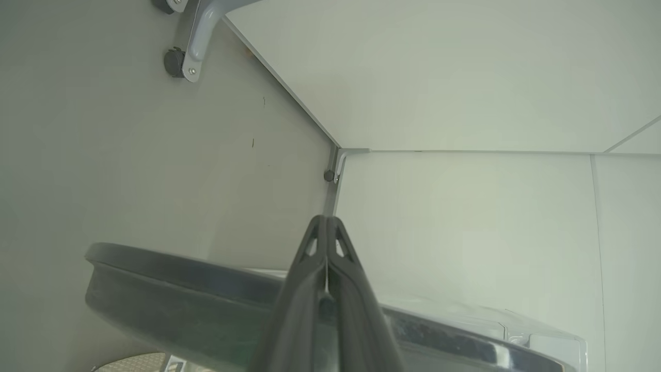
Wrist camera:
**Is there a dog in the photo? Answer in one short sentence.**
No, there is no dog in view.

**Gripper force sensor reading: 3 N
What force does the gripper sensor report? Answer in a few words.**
3 N

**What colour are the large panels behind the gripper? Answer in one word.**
White

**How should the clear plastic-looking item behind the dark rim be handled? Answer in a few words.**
Gently, without squeezing hard

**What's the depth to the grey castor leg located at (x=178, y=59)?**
51.1 cm

